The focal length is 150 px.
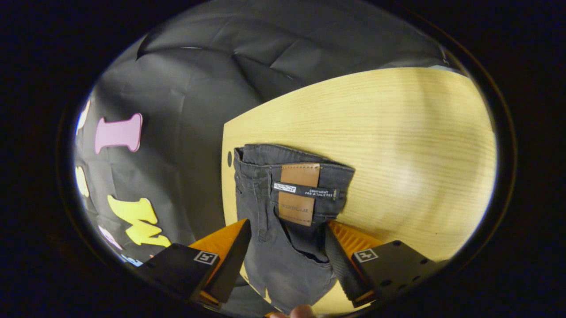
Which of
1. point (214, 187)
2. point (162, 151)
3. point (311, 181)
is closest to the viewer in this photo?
point (311, 181)

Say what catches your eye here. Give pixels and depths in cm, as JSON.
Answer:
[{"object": "waist", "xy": [292, 176], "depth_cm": 14.7}, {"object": "table", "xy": [398, 132], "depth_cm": 7.7}, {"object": "black booth wall", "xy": [185, 123], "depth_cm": 45.4}]

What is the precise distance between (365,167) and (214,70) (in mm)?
666

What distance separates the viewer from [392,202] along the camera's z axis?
0.08m

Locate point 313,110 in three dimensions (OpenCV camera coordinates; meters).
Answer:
(0.034, -0.066, 0.146)

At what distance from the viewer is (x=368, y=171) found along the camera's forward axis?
9.9cm

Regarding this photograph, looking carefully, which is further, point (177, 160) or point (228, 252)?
point (177, 160)

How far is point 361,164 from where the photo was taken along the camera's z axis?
0.344ft

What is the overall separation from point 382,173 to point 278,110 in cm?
17.6

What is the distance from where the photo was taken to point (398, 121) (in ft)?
0.24

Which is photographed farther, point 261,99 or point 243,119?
point 261,99

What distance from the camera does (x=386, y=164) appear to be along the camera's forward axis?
87 millimetres

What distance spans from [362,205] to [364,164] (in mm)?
39

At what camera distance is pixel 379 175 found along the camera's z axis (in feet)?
0.30

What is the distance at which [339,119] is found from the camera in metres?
0.12

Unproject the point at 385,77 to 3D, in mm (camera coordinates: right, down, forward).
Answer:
(85, -80, 73)

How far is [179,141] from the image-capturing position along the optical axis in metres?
0.45

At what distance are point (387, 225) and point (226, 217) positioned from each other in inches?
25.61
